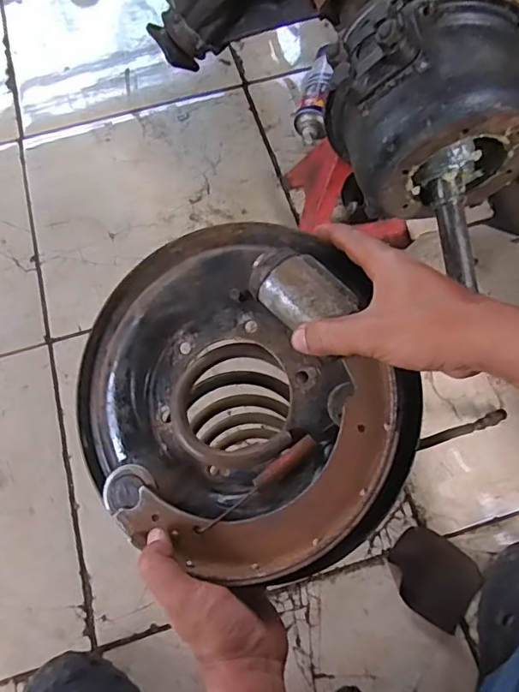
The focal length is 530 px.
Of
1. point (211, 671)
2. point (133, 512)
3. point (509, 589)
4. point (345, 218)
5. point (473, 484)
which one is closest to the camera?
point (211, 671)

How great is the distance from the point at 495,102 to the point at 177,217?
53.6 centimetres

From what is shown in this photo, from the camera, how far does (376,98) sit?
1.448ft

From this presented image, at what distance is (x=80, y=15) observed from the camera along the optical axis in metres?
1.028

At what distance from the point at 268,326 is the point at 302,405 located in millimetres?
66

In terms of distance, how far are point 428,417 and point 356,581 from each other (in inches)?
8.97

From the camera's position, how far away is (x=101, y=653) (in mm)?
609

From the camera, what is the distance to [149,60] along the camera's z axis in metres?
0.978

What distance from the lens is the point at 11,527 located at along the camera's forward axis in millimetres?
669

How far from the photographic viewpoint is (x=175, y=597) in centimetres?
34.4

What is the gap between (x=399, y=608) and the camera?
2.034 ft

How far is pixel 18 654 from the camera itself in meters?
0.616

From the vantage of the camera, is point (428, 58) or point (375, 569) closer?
point (428, 58)

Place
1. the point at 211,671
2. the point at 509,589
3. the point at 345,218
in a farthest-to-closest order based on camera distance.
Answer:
the point at 345,218 > the point at 509,589 > the point at 211,671

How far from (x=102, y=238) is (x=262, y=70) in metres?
0.436

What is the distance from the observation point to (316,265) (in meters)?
0.382

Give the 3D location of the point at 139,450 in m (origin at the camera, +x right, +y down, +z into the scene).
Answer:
(-0.095, 0.083, 0.424)

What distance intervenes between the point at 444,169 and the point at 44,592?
0.638 meters

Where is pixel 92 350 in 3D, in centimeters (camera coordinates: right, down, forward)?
(-14.3, 0.4, 45.8)

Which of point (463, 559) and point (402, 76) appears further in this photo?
point (463, 559)

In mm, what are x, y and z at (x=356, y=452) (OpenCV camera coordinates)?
(66, 72, 363)

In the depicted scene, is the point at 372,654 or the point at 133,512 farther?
the point at 372,654

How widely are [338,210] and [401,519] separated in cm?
45.6
